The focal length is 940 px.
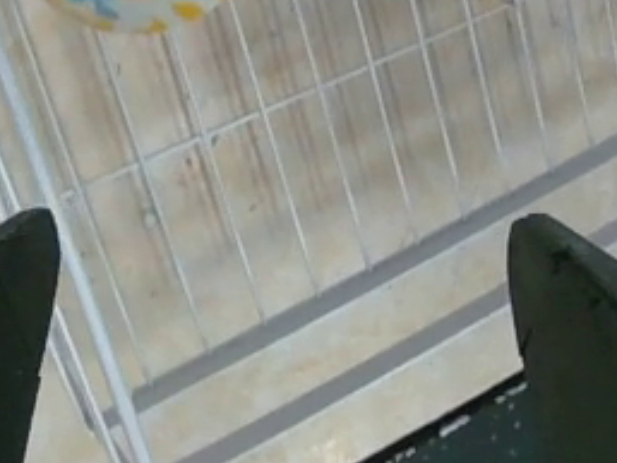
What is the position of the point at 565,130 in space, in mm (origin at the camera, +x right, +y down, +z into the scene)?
(137, -54, 503)

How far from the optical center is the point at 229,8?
0.398 meters

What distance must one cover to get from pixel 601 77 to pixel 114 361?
0.345 meters

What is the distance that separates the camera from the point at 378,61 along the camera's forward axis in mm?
401

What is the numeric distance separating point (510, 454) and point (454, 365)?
6.8 centimetres

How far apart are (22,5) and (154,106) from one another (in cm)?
6.9

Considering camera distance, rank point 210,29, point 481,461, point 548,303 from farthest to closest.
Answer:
point 481,461
point 210,29
point 548,303

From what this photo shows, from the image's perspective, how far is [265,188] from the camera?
429 mm

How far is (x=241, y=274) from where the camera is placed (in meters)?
0.435

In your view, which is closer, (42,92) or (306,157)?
(42,92)

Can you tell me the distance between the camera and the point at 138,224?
405 millimetres

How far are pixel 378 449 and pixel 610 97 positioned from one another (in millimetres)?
226

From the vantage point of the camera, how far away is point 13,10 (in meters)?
0.357

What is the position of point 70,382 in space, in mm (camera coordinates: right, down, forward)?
(-101, 63, 403)

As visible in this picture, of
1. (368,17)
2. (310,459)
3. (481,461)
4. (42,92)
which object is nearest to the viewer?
(42,92)

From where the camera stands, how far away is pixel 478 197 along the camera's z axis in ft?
1.599

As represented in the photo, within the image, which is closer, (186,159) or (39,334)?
(39,334)

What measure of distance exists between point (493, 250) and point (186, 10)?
267 millimetres

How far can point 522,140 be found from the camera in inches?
19.35

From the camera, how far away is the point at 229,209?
1.388 feet

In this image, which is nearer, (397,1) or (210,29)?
(210,29)

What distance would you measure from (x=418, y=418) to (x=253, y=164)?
0.172m

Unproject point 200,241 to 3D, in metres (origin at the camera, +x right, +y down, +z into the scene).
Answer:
(-0.048, 0.004, 0.421)
